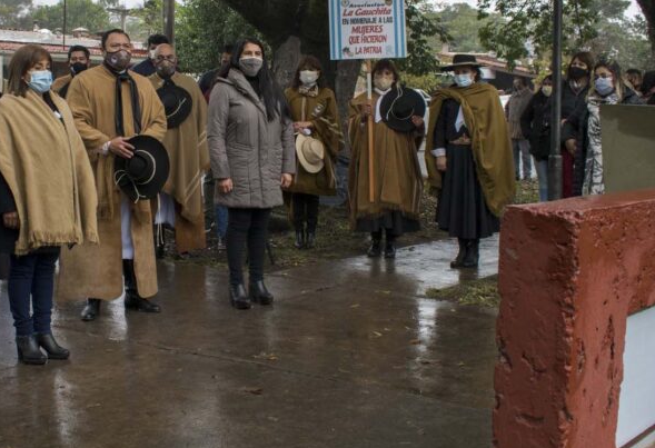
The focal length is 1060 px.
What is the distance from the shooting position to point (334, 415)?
5.08 meters

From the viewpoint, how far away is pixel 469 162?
9.72 meters

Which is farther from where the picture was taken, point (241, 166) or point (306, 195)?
point (306, 195)

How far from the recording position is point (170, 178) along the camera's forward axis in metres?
8.37

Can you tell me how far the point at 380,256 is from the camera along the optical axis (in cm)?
996

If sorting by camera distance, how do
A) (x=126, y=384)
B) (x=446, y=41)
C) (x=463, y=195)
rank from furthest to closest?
(x=446, y=41) → (x=463, y=195) → (x=126, y=384)

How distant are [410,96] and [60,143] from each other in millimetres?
4868

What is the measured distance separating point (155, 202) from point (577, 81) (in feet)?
16.0

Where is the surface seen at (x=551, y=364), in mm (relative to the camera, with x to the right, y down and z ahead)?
(510, 321, 2493)

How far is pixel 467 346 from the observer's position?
6.61m

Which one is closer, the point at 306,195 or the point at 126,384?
the point at 126,384

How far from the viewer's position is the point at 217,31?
83.7ft

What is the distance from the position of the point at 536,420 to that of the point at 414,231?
835cm

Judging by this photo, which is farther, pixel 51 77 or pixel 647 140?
pixel 51 77

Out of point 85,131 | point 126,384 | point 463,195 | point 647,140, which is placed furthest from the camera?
point 463,195

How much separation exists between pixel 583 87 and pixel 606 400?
836 centimetres

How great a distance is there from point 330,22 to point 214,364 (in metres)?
5.02

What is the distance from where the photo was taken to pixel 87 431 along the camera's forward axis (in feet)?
15.5

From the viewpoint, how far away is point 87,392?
5325 millimetres

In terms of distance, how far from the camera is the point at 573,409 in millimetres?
2520

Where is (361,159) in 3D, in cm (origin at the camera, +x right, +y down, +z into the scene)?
(32, -61, 1012)

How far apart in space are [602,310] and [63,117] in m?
4.09

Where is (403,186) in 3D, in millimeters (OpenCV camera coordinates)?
(695, -351, 9889)
